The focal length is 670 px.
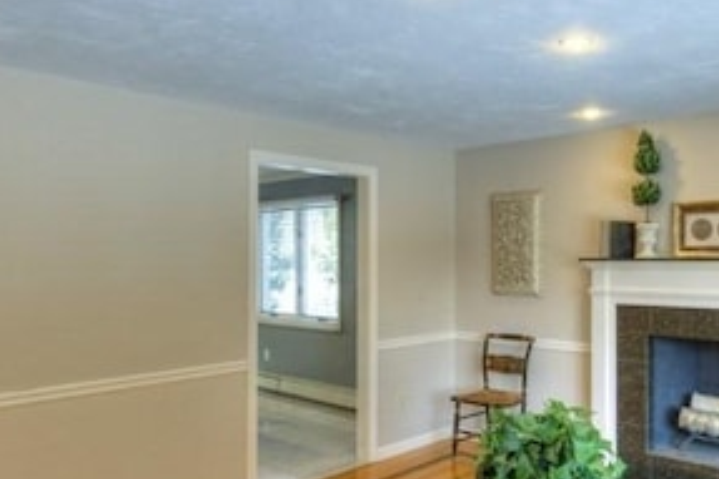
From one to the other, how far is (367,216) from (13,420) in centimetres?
243

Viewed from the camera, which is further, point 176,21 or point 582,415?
point 176,21

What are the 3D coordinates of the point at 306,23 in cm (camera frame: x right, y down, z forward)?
(-17, -80, 257)

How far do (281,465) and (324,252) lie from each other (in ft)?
8.16

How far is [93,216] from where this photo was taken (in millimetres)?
3560

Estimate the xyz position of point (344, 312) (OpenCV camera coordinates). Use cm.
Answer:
(-9, 70, 645)

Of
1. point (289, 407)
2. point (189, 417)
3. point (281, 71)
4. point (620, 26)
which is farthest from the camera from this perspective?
point (289, 407)

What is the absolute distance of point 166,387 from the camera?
3780 mm

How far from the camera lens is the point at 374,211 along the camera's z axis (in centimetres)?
482

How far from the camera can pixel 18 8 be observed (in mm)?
2573

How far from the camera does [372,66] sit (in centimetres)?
308

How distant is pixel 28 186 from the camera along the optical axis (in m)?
3.37

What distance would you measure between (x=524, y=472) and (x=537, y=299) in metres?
2.95

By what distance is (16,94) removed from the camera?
3.35 meters

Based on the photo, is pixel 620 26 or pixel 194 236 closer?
pixel 620 26

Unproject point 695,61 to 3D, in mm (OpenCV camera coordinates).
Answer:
(1518, -800, 2829)

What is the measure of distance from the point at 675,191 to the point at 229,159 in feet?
8.95

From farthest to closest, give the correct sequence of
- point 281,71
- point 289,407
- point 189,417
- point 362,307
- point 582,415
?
point 289,407
point 362,307
point 189,417
point 281,71
point 582,415

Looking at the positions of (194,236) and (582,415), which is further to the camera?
(194,236)

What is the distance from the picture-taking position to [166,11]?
252 cm

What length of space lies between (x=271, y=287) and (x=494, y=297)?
3.01 meters

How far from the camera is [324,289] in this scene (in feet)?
22.3

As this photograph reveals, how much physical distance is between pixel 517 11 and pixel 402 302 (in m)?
2.98
